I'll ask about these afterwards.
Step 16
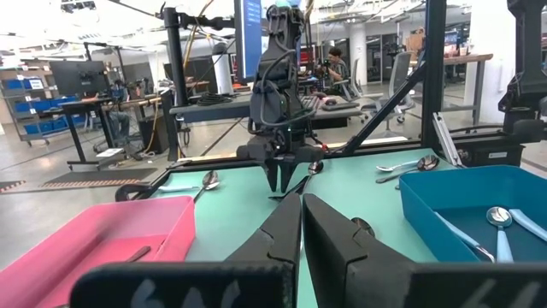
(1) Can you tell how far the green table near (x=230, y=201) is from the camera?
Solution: Close to 1.9 ft.
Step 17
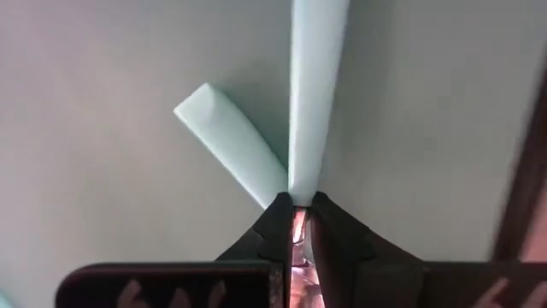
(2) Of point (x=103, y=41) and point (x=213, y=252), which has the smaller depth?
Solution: Closer: point (x=103, y=41)
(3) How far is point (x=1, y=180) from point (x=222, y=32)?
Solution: Estimated: 0.4 ft.
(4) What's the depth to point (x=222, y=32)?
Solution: 0.4 ft, roughly.
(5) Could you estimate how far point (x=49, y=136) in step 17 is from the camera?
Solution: 0.4 ft from the camera.
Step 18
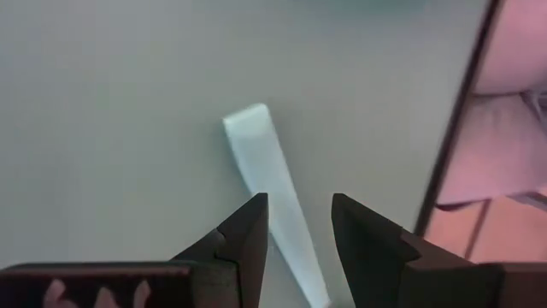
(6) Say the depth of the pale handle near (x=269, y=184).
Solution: It's about 0.4 ft away.
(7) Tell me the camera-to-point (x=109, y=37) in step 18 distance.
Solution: 0.3 ft from the camera.
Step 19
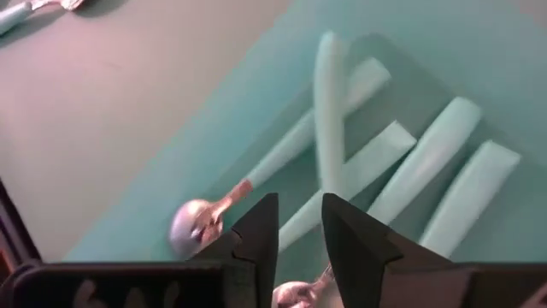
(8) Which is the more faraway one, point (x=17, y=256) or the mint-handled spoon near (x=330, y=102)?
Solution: It's point (x=17, y=256).
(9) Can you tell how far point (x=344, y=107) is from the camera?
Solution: 0.6 ft, roughly.
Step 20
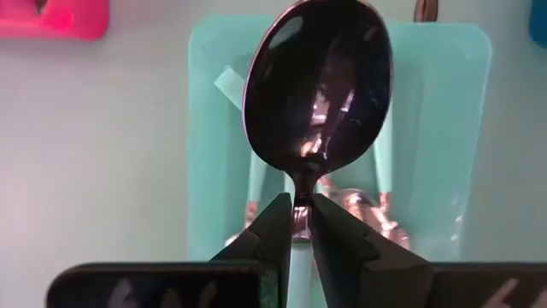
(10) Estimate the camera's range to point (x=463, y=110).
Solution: 0.8 ft or so.
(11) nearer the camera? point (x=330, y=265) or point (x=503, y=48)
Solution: Point (x=330, y=265), by the look of it.
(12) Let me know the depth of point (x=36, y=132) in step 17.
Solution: Estimated at 0.4 ft.
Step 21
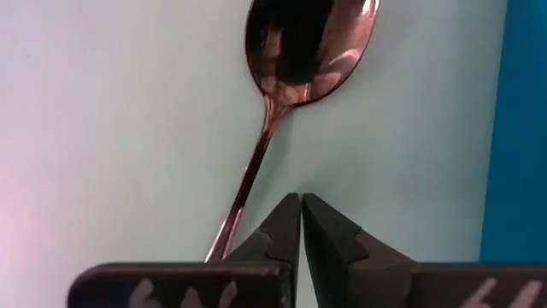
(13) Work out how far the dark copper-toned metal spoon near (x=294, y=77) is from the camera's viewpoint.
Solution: About 0.3 ft from the camera.
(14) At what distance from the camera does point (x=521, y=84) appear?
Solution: Roughly 0.3 ft.
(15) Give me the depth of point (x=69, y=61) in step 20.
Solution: Close to 0.8 ft.
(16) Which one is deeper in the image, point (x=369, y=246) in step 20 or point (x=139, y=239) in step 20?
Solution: Point (x=139, y=239) in step 20 is the farther one.
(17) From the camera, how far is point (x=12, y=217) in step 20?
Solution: About 0.9 ft from the camera.
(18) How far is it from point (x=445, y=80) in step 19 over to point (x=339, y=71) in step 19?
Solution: Somewhere around 0.2 ft.
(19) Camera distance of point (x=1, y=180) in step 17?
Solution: Looks like 0.5 ft.
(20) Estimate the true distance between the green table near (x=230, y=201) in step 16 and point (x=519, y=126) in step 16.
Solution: I'd say 2.6 ft.
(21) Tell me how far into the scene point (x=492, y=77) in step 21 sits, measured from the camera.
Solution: That's 0.3 ft.
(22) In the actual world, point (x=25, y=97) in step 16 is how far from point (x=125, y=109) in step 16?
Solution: 6.6 ft
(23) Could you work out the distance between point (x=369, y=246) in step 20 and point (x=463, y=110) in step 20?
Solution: Somewhere around 0.8 ft.
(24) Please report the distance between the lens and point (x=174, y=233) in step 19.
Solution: Looks like 0.7 ft.
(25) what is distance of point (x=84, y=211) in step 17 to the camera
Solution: I'd estimate 0.5 ft.
